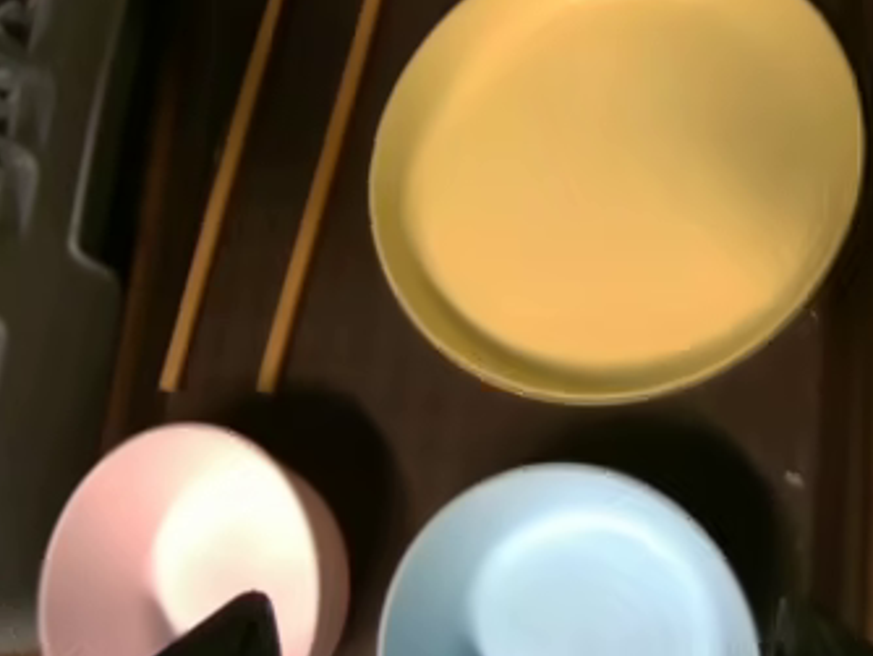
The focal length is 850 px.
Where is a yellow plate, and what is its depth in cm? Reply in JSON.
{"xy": [618, 155], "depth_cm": 33.4}
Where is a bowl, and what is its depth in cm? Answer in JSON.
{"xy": [194, 526], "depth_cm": 35.0}
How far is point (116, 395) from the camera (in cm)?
38.1
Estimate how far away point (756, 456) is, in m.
0.298
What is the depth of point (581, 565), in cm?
30.5
